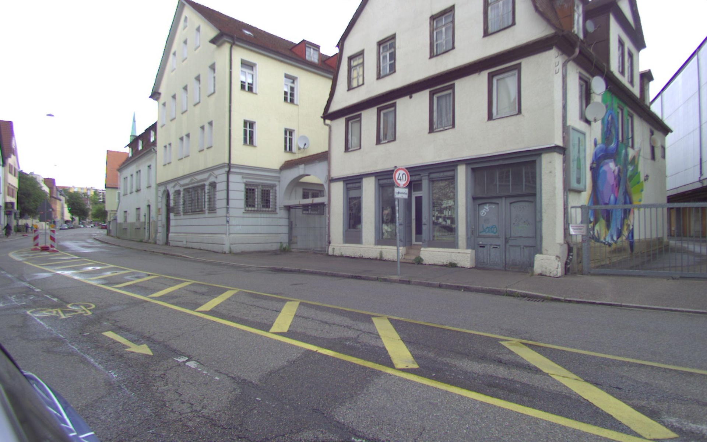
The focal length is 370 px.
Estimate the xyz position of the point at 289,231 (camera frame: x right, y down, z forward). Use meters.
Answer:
(-3.33, 0.66, 21.10)

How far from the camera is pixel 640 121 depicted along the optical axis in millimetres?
17156

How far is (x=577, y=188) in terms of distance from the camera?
11.1 meters

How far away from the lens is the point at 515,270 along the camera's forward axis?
11.5 metres

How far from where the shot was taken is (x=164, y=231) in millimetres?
26953

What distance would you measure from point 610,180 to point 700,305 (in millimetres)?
8098

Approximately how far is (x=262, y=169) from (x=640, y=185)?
1832 cm

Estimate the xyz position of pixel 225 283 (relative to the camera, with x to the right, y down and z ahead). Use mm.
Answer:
(-3237, 1636, 9684)

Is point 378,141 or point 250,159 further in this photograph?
point 250,159

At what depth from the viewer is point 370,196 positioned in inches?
618

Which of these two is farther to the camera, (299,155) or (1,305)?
(299,155)

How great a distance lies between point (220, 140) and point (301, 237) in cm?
701

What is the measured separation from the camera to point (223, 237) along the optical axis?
1885cm

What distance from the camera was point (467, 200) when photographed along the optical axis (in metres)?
12.5

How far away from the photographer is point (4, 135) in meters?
46.5

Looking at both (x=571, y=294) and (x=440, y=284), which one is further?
(x=440, y=284)

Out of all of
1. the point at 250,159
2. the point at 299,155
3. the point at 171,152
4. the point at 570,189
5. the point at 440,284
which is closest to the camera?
the point at 440,284

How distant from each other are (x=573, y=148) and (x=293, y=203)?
43.8 feet

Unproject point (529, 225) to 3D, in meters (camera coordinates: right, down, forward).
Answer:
(5.55, 0.19, 11.25)

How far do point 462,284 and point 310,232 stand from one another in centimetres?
1412

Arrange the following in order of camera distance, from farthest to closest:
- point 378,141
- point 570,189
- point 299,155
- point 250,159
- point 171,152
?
1. point 171,152
2. point 299,155
3. point 250,159
4. point 378,141
5. point 570,189

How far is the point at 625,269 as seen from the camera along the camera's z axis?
460 inches

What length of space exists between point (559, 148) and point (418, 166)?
4.75 meters
